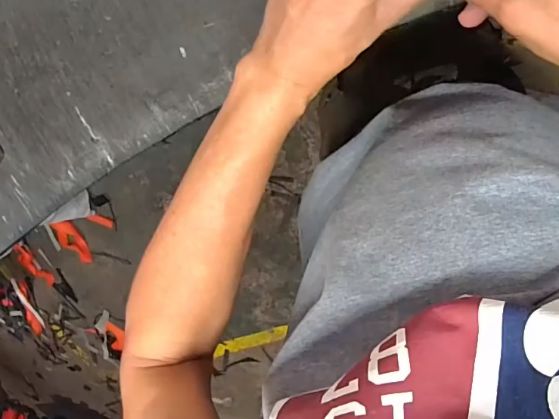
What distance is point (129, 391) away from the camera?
306 mm

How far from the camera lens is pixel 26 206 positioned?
540 mm

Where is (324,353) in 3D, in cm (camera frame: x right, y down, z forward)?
(2.6, 9.0, 28.3)

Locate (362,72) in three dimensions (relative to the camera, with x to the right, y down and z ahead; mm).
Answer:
(132, -234, 760)

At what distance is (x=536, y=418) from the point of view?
0.538 ft

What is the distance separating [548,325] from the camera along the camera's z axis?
0.577 ft

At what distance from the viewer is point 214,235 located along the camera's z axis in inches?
12.03

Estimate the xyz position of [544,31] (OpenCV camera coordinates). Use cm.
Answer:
(13.6, -10.1, 20.9)

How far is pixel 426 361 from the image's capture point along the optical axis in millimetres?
200

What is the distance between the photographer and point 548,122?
0.859ft

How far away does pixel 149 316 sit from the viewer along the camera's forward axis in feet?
1.028

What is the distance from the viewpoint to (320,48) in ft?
0.856
